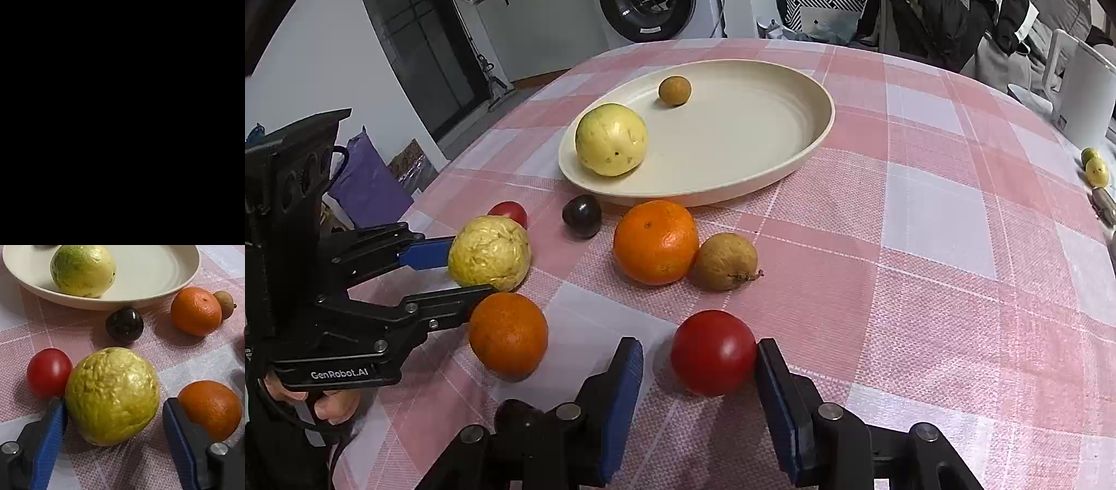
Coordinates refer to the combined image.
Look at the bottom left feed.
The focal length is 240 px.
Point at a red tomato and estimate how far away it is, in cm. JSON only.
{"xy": [48, 373], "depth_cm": 12.9}
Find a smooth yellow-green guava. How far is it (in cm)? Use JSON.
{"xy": [82, 266], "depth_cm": 16.4}
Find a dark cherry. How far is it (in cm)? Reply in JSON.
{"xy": [123, 324], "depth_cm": 16.4}
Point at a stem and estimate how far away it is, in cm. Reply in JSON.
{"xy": [235, 306], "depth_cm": 19.7}
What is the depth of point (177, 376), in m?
0.164
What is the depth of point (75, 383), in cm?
11.2
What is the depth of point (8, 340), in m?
0.170
